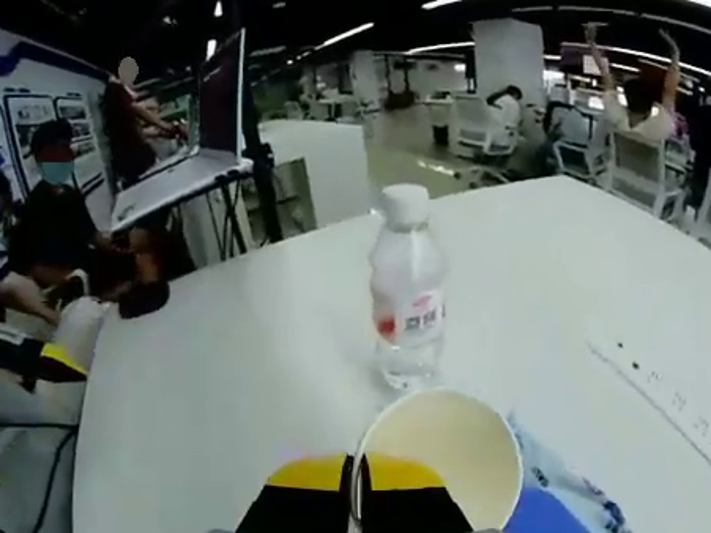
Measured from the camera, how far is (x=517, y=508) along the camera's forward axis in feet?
0.533

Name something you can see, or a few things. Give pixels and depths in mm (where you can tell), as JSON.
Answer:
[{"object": "water bottle", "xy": [409, 306]}, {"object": "paper cup", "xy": [440, 447], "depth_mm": 111}]

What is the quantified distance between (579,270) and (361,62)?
18.035ft

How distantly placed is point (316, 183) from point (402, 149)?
9.736 ft

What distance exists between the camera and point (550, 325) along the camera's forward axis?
0.330 m

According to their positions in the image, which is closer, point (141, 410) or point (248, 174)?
point (141, 410)

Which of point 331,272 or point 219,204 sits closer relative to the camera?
point 331,272

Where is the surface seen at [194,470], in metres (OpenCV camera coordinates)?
(-0.140, 0.172, 0.222)

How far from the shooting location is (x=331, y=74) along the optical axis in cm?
485.5

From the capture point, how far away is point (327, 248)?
1.775 feet

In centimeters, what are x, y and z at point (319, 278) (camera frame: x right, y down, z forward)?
(-5.1, 1.6, 46.4)

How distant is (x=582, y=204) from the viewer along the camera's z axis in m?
0.639

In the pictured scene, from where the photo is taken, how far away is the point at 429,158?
13.447ft

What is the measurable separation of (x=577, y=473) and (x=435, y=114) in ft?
16.714

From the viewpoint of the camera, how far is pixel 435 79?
15.218ft

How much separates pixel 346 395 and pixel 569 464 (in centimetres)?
21.0

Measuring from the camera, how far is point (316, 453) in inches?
9.32

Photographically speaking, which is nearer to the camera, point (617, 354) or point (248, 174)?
point (617, 354)
